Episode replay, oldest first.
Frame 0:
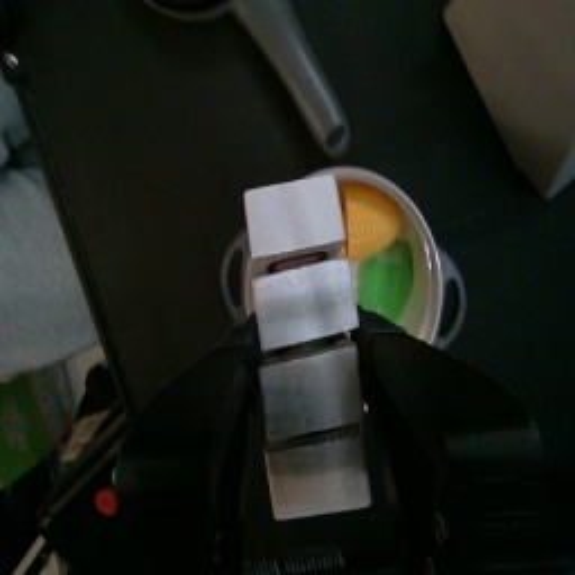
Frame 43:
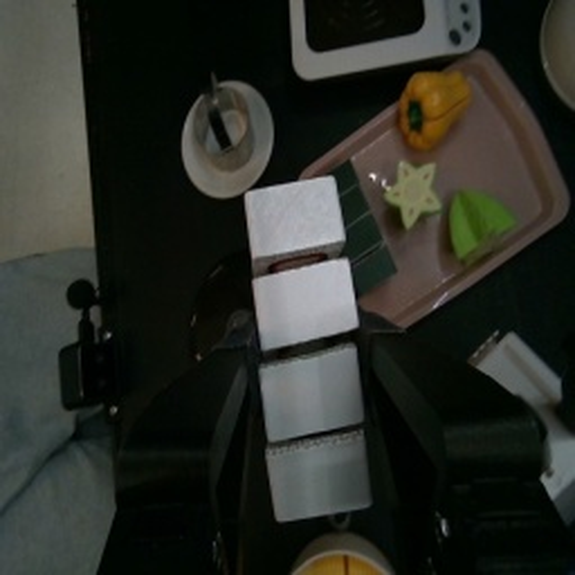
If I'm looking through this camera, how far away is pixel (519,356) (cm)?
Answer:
It's about 29 cm away.
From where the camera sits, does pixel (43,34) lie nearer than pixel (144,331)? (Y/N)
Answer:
N.
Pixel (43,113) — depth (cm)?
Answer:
Pixel (43,113) sits about 127 cm away.
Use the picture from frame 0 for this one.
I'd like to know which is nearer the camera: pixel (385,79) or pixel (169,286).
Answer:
Pixel (385,79) is nearer.
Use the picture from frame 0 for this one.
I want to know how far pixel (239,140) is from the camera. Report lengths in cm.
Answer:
27 cm from the camera.
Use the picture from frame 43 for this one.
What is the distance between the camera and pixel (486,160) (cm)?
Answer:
Estimated at 33 cm.
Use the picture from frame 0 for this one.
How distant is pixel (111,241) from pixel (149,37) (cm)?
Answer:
roughly 13 cm
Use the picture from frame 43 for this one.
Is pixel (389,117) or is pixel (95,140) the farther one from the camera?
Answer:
Pixel (95,140) is deeper.
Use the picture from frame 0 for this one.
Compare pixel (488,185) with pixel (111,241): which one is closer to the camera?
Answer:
Pixel (488,185).
